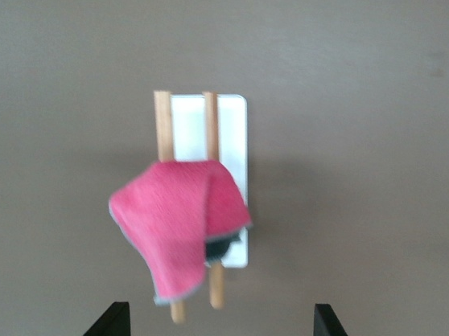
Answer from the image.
Where's the cloth at pixel (x=182, y=206) relative to you, gripper frame, all three ways? Report lengths in inches.
Answer:
left 1.8, then up 1.5, then forward 4.8
